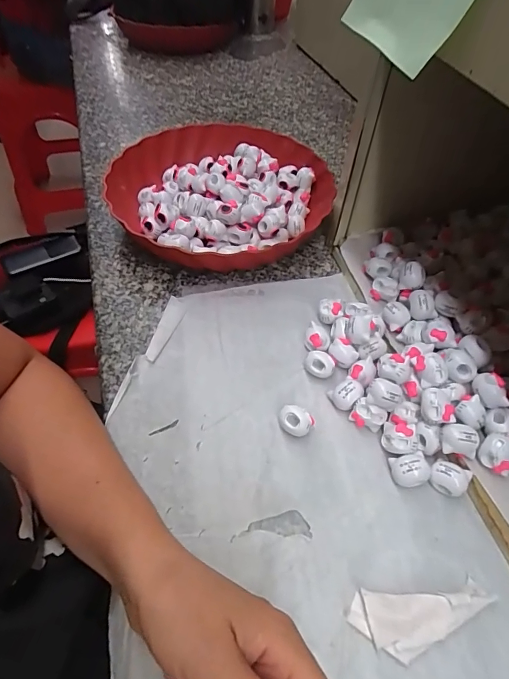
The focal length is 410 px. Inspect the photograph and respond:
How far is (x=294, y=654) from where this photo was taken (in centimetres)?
18.1

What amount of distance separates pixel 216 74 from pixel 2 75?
40.77 inches

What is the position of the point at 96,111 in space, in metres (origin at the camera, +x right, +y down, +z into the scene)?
(-0.253, -0.365, 0.652)

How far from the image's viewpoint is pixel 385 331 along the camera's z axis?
365 millimetres

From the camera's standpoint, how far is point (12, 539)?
8.62 inches

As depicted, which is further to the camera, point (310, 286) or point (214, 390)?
point (310, 286)

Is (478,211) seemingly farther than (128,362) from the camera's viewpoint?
Yes

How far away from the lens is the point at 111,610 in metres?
0.256

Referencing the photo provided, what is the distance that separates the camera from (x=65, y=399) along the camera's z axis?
0.998ft

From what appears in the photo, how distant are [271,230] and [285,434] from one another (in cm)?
20.8

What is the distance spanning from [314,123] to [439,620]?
0.650m

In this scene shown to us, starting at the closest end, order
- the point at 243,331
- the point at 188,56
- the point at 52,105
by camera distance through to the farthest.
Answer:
1. the point at 243,331
2. the point at 188,56
3. the point at 52,105

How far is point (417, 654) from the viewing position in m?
0.236

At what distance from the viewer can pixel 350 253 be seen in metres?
0.434

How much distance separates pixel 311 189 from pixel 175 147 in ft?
0.586

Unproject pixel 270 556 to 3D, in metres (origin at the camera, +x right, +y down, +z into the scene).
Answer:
(0.010, 0.137, 0.266)

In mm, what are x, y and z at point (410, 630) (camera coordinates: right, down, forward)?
(88, 165, 239)

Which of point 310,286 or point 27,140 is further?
point 27,140

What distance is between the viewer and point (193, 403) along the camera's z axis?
1.082 ft

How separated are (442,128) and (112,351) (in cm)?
32.0

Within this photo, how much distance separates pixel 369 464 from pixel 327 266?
0.218 meters

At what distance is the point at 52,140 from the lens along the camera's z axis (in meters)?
1.894

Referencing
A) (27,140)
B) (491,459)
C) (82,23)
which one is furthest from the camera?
(27,140)
